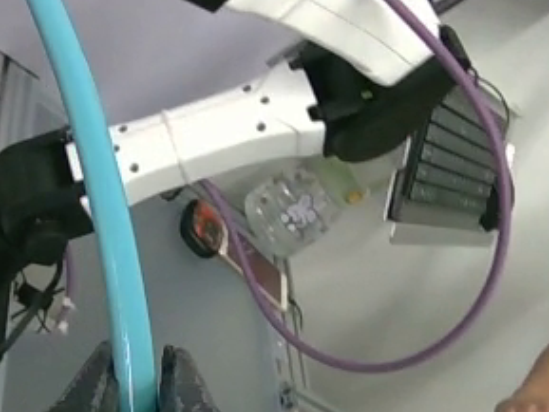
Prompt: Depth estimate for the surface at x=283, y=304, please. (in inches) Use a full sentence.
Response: Measured from the camera, the surface at x=283, y=304 is 42.8 in away.

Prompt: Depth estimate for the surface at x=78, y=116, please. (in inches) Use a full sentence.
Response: Measured from the camera, the surface at x=78, y=116 is 5.1 in away.

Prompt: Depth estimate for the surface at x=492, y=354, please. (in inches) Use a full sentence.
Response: Measured from the camera, the surface at x=492, y=354 is 61.4 in away.

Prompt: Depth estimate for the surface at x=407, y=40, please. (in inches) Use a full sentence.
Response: Measured from the camera, the surface at x=407, y=40 is 20.0 in away.

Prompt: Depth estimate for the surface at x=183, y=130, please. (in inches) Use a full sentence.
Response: Measured from the camera, the surface at x=183, y=130 is 21.3 in away.

